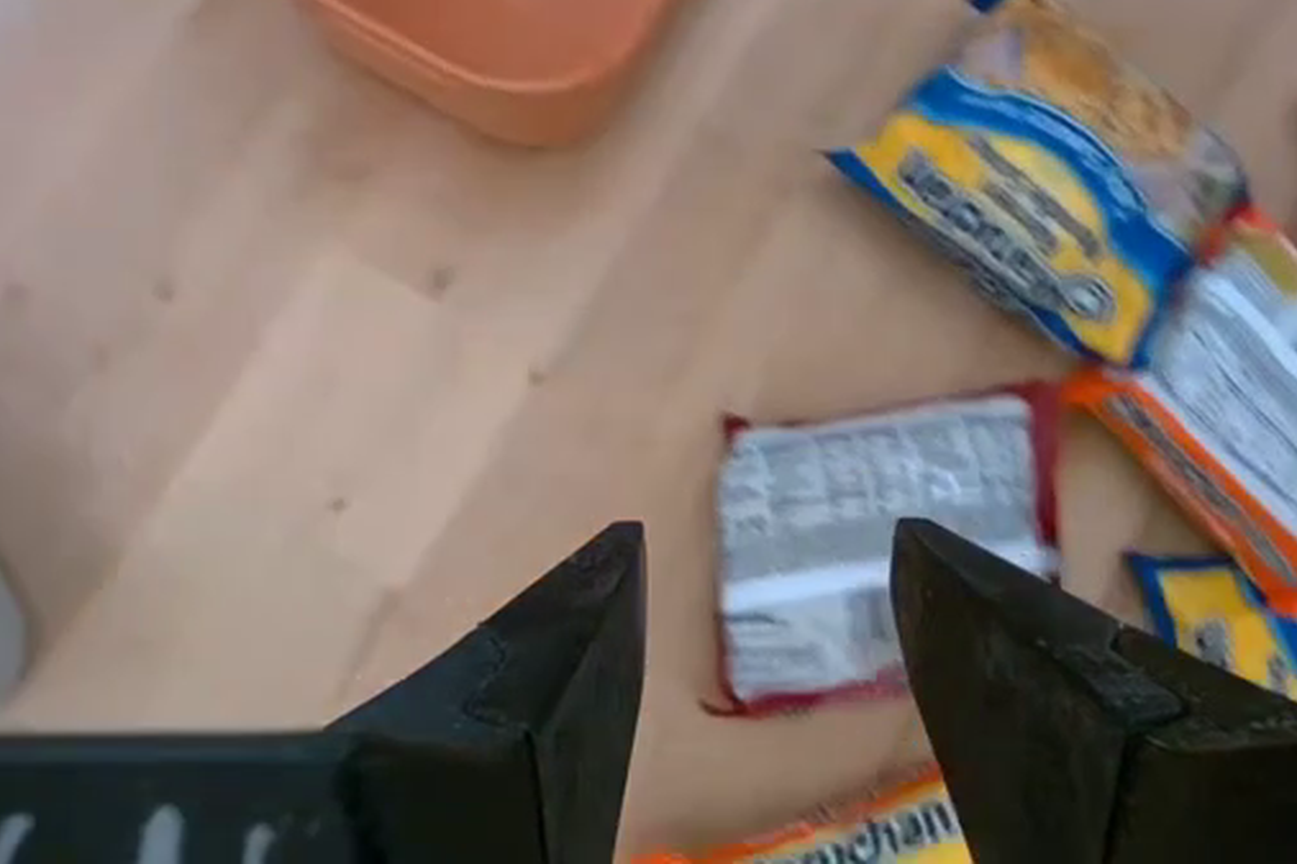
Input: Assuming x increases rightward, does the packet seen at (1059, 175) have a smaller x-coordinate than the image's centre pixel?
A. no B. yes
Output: A
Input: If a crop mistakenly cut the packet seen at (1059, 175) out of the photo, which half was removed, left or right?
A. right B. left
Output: A
